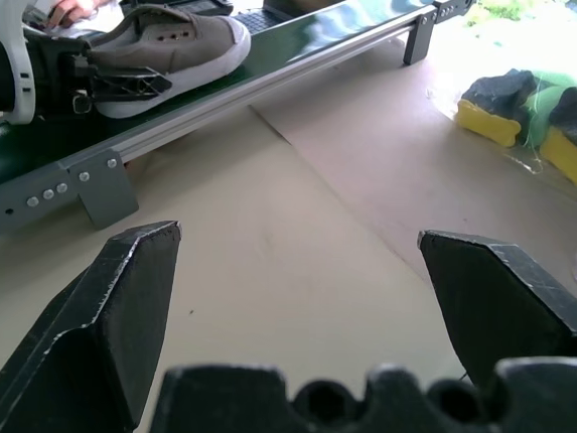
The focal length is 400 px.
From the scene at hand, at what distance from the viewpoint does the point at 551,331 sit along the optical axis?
6.2 cm

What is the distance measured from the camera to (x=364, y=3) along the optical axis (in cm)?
51.1

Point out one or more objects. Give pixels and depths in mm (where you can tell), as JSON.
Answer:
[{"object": "grey fabric low-top sneaker", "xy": [166, 46], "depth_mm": 316}, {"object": "long dark green conveyor", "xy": [287, 52]}]

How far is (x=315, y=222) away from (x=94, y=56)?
21.0 centimetres

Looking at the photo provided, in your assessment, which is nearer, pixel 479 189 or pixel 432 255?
pixel 432 255

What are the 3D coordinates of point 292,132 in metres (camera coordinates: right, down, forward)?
(0.004, -0.089, 0.425)

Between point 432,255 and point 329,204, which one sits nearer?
point 432,255

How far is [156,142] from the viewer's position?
0.321 m

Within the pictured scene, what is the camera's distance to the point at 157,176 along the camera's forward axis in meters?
0.366

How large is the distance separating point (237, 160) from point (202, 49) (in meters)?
0.105

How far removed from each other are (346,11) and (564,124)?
0.892 feet

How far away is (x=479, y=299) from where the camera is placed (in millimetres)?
79

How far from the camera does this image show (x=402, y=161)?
39.8cm

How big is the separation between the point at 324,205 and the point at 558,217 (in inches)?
7.69

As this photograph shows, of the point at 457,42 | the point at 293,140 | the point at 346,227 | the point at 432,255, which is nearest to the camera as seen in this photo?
the point at 432,255

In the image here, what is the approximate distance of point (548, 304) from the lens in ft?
0.208

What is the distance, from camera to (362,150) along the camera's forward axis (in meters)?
0.410

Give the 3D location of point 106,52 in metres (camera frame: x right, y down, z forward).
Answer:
(-0.137, -0.123, 0.294)
